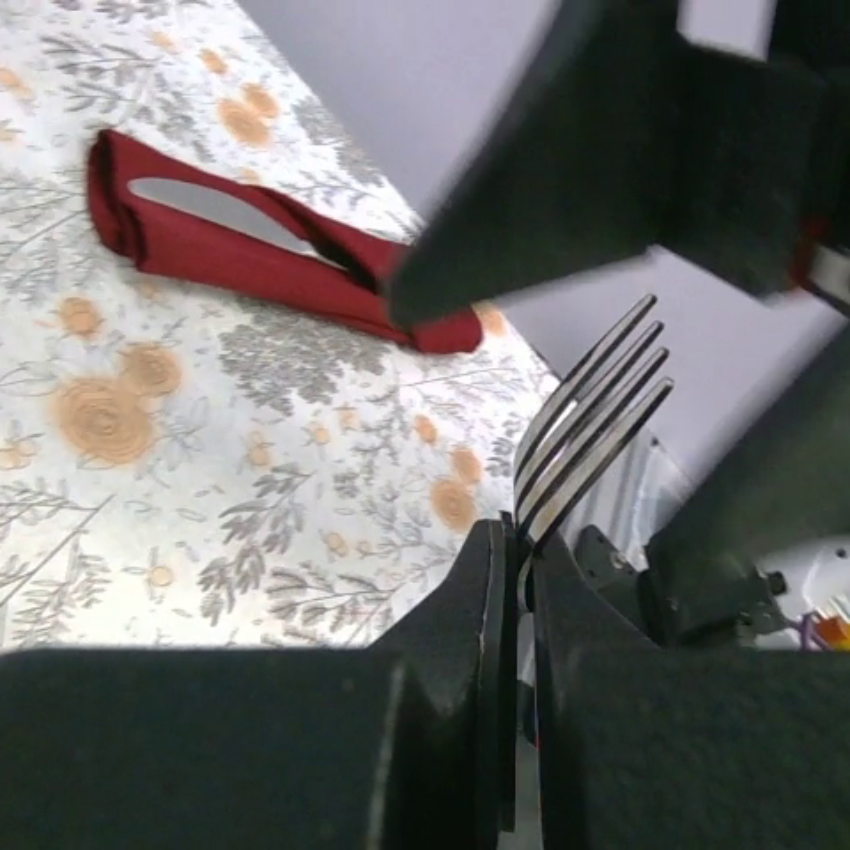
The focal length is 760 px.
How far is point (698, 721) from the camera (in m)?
0.032
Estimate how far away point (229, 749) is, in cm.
3.1
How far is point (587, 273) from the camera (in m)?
0.186
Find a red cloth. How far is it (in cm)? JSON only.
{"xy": [177, 247], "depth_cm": 39.7}
